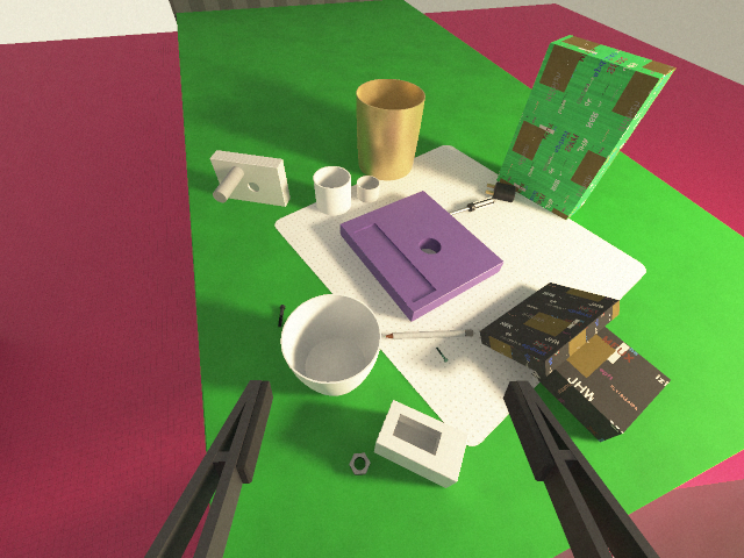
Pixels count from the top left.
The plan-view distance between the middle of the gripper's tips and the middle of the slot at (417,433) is 6 centimetres.
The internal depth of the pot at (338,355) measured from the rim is 8 centimetres.
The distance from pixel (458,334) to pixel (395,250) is 16 centimetres.
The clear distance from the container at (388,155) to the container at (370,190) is 3 centimetres.
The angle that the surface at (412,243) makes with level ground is 0 degrees.
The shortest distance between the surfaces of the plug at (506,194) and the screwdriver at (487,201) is 1 centimetre.
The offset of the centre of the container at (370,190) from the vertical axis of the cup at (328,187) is 7 centimetres.
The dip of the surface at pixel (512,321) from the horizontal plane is 33 degrees.
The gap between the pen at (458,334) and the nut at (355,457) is 14 centimetres.
